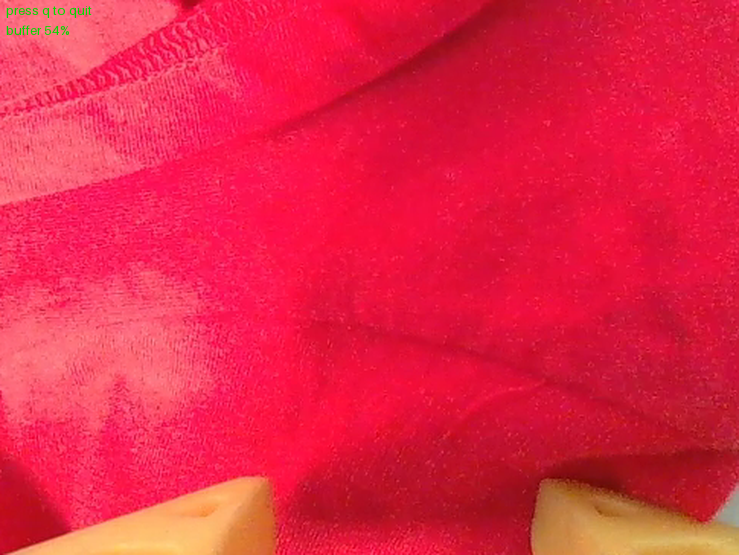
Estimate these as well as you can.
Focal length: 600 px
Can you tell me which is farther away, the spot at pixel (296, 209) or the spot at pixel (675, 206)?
The spot at pixel (296, 209)
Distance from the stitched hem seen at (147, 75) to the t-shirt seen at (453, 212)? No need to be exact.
52 millimetres
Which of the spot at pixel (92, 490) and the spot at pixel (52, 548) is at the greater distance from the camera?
The spot at pixel (92, 490)
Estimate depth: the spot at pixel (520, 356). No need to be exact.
83 millimetres
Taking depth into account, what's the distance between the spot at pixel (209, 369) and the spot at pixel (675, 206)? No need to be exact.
78 millimetres
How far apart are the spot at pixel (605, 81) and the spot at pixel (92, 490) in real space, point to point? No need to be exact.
120 millimetres
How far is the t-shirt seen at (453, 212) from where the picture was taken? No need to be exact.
87 millimetres
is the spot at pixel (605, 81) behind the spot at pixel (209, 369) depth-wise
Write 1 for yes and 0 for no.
0
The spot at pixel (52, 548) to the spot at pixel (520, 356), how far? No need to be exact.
62 millimetres
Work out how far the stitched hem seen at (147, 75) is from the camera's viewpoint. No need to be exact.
95 millimetres
